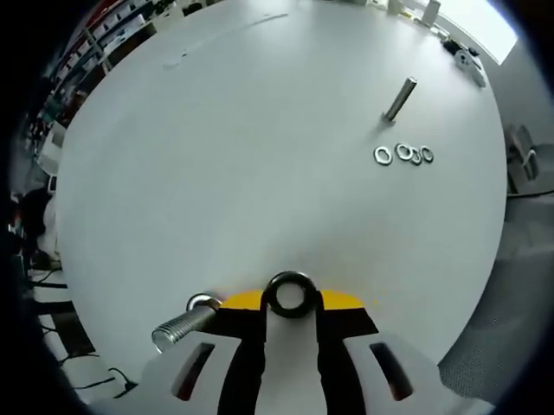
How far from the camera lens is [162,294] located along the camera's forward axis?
0.419 ft

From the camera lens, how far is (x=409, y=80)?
94 millimetres

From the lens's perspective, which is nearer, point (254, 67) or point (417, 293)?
point (417, 293)

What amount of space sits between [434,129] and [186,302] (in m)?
0.329

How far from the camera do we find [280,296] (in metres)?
0.127

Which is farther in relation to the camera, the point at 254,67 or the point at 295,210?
the point at 254,67

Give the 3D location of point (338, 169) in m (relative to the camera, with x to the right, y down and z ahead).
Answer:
(0.042, -0.035, 0.147)

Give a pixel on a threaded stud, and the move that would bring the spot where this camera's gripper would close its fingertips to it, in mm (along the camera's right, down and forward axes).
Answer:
(184, 322), offset (-58, 14, -45)

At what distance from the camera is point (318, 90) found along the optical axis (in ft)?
0.550

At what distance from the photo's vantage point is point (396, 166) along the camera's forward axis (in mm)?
147

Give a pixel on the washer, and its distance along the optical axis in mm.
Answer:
[291,293], 127 mm

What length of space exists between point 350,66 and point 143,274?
0.349 m

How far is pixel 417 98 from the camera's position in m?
0.169

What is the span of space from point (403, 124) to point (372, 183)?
94mm

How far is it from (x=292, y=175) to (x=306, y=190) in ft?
0.058

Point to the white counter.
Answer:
(260, 130)

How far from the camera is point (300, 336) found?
0.393 ft

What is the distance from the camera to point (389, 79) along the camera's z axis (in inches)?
6.90

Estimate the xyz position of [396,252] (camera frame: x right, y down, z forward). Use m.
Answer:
(0.090, 0.034, 0.131)

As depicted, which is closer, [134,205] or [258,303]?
[258,303]
